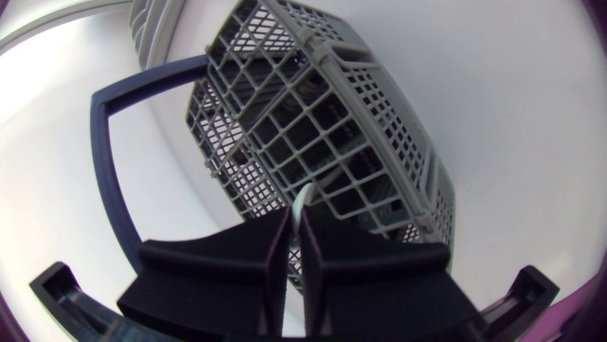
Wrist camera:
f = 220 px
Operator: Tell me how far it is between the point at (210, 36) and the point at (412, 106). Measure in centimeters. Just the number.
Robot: 32.1
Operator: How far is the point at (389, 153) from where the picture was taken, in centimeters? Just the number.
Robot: 9.4
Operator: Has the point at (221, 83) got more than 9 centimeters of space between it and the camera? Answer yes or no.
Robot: yes
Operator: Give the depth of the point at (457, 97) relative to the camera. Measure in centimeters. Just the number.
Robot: 14.3
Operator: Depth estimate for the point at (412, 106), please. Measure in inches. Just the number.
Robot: 6.8
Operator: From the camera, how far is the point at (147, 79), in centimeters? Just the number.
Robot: 10.8
